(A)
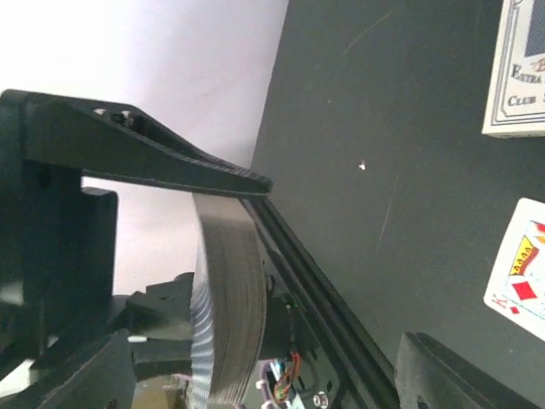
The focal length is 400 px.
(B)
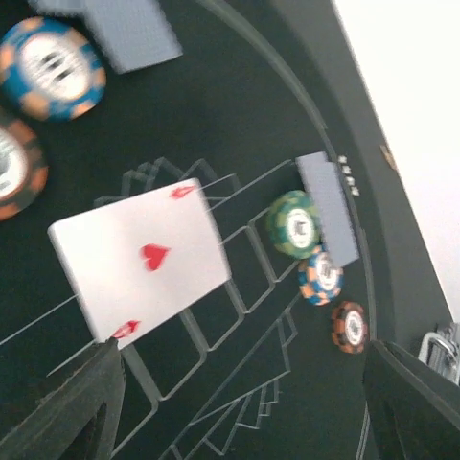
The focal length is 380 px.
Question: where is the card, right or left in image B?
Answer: left

